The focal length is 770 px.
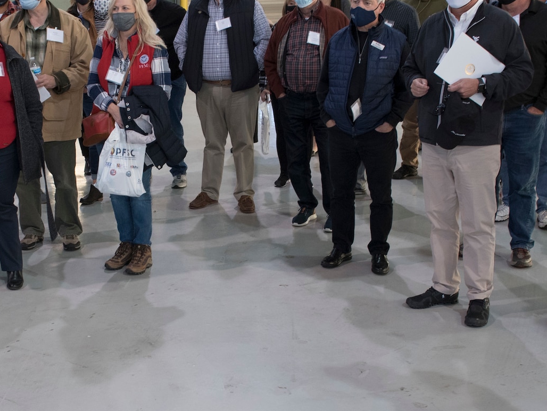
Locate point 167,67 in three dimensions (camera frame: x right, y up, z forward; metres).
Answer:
(-0.62, 0.80, 4.56)

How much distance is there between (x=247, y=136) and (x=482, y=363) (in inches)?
110

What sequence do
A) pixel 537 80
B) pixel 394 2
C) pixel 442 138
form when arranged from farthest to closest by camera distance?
1. pixel 394 2
2. pixel 537 80
3. pixel 442 138

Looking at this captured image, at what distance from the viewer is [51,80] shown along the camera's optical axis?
15.3ft

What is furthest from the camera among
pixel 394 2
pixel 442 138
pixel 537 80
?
pixel 394 2

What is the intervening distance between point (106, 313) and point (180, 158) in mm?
1043

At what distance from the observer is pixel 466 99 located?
3751mm

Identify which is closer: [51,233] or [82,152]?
[51,233]

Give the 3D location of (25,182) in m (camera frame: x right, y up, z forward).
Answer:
(-1.54, 0.14, 4.70)

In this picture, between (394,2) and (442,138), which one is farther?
(394,2)

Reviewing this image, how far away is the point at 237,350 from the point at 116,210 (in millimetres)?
1436

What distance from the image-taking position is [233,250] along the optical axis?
4.98m

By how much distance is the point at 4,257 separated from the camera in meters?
4.31

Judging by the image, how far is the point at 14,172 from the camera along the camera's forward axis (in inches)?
169

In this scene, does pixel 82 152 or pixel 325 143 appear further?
pixel 82 152

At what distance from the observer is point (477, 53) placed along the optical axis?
3.71 m

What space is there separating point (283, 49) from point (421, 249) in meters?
1.61

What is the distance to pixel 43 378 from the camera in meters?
3.29

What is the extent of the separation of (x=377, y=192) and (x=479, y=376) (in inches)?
57.7

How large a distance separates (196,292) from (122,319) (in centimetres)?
51

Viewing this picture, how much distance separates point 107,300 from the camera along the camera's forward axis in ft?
13.7

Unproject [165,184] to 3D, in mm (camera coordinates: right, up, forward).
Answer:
(-936, 179, 6661)

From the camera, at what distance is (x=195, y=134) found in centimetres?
858
